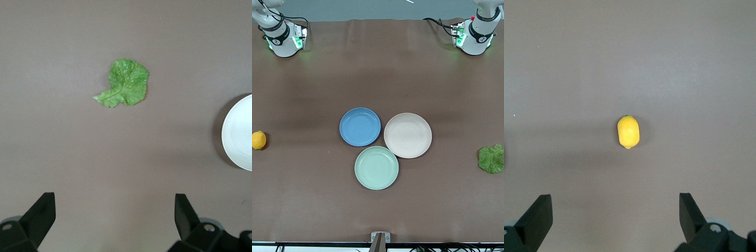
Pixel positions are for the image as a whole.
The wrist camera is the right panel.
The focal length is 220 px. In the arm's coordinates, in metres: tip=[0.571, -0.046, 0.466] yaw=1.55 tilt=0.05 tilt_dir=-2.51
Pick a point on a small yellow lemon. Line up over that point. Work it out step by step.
Small yellow lemon: at (629, 131)
Spot straight below the gripper: (629, 129)
Error right in the image ~ -0.001 m
Error up in the image ~ -0.005 m
Image right, in the arm's axes = (cos(yaw), sin(yaw)) = (cos(1.55), sin(1.55)) = (0.021, 1.000)
Image up, in the arm's axes = (-sin(yaw), cos(yaw)) = (-1.000, 0.021)
Move = error right * image right + error up * image up = -0.001 * (0.021, 1.000) + (-0.005) * (-1.000, 0.021) = (0.005, -0.001) m
Goal = tip + move = (0.571, -0.046) + (0.005, -0.001) = (0.576, -0.047) m
Distance to move = sqrt(0.005**2 + (-0.001)**2) = 0.005 m
Already lined up (within 0.02 m)? 0.005 < 0.02, so yes
